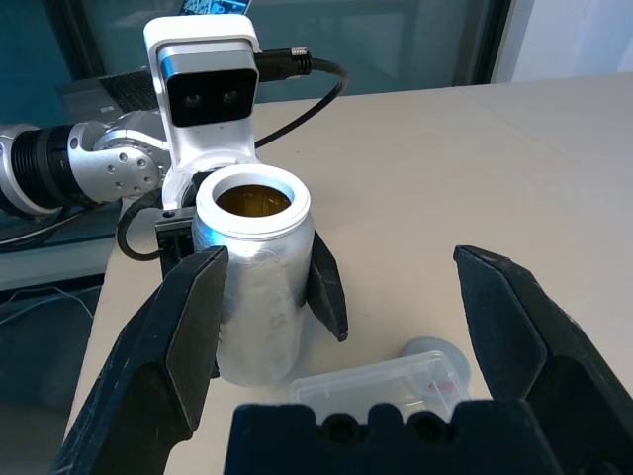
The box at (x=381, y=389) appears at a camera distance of 0.274 m.
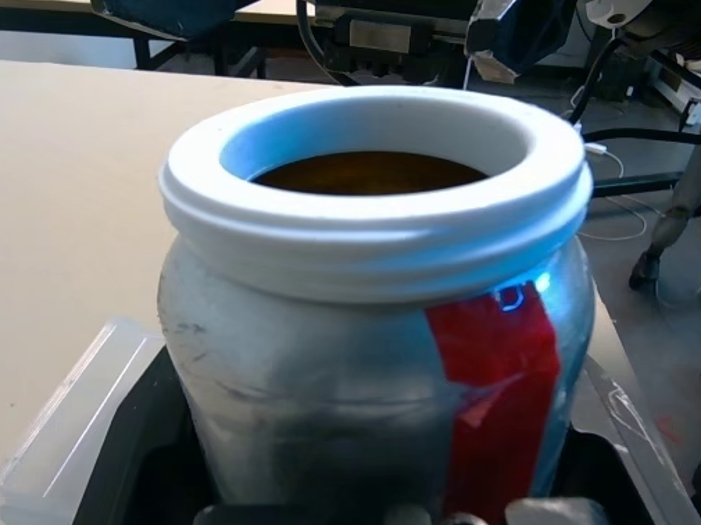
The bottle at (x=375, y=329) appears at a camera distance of 0.061 m.
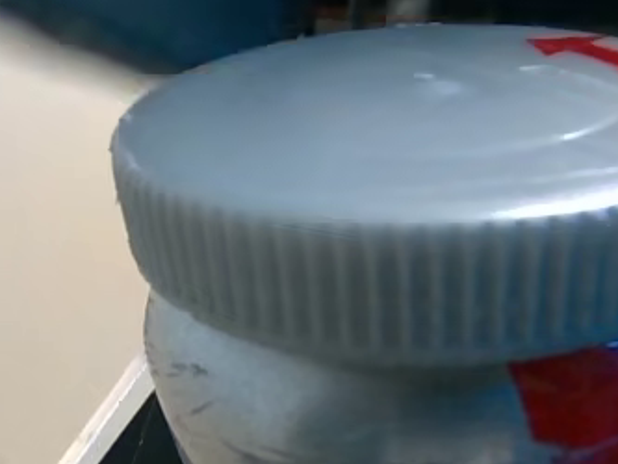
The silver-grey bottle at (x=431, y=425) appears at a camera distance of 0.061 m.
